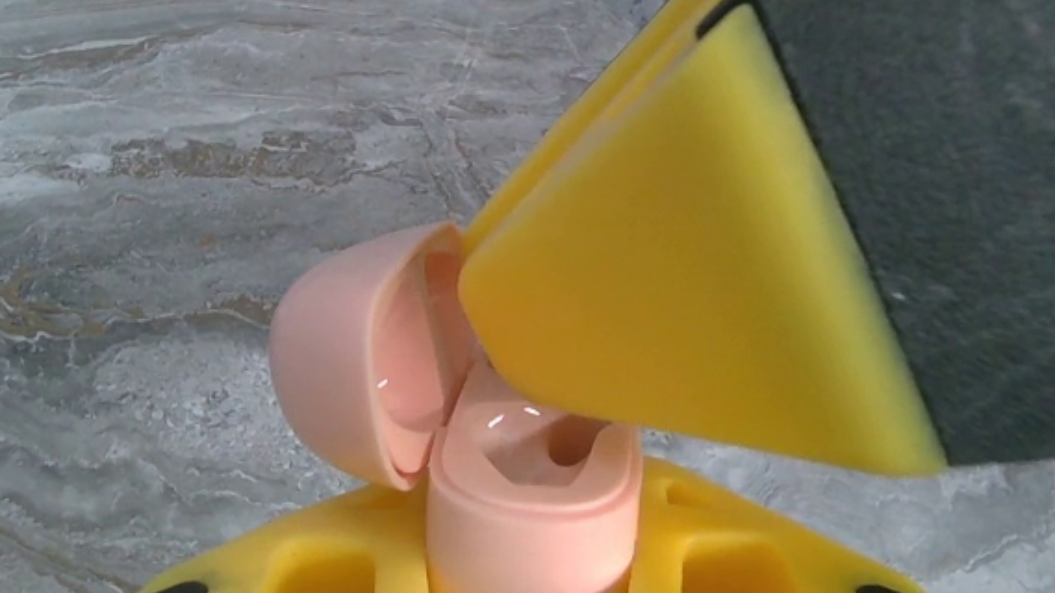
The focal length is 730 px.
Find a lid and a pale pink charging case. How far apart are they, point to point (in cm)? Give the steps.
Lid: at (353, 365), depth ≈ 6.2 cm
Pale pink charging case: at (525, 514), depth ≈ 6.0 cm
Difference across the image ≈ 1.9 cm
Depth difference = 6.2 - 6.0 = 0.2 cm
Total distance = √(difference across the image² + depth difference²) = √(1.9² + 0.2²) = 1.9 cm
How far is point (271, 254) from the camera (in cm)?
32.2
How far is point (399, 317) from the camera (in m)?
0.07
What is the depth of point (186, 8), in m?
0.43
